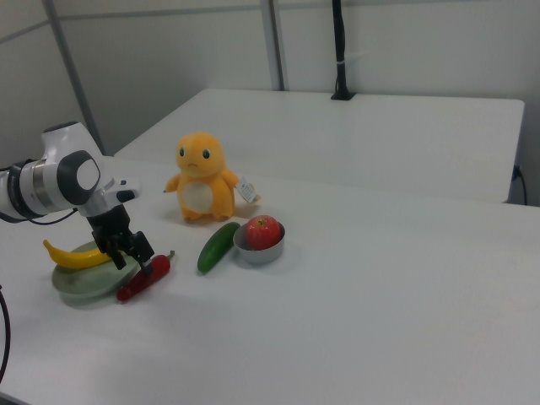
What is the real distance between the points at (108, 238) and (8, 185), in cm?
24.8
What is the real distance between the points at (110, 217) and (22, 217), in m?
0.163
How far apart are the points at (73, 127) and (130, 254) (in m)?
0.279
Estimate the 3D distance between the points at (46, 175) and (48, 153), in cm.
5.2
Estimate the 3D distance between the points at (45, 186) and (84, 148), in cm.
11.4
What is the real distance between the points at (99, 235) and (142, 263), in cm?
10.3
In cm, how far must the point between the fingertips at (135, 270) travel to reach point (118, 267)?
4.5
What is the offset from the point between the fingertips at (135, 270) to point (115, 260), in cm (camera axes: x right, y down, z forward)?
-4.7, -2.1, 0.8
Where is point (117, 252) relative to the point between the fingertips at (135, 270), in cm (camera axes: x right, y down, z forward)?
-4.3, -3.7, 1.3
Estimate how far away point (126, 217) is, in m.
1.051
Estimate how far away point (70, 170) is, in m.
0.874
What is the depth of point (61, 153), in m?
0.893
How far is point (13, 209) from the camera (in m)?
0.887
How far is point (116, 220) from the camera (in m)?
1.023
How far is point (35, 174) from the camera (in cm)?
87.2
